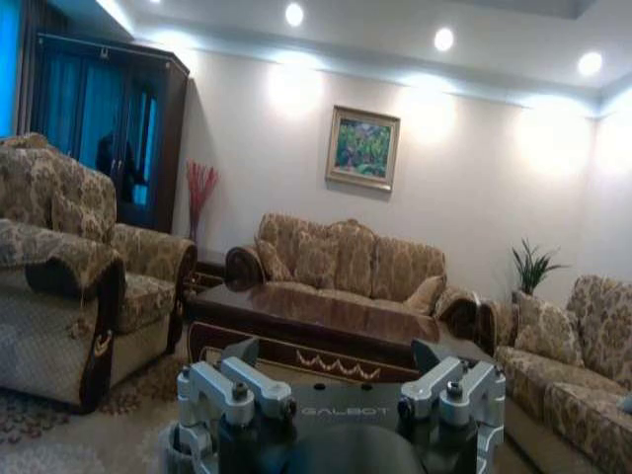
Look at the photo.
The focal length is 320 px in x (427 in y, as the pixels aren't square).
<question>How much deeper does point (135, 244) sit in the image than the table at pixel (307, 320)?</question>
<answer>0.63 m</answer>
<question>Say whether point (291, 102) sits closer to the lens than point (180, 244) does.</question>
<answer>No</answer>
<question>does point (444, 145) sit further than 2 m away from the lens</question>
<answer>Yes</answer>
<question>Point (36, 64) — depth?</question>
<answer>3.47 m</answer>
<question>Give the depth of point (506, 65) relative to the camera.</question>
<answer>3.36 m</answer>
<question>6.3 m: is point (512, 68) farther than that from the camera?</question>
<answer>No</answer>
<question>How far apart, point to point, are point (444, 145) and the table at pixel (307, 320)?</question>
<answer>2.64 m</answer>
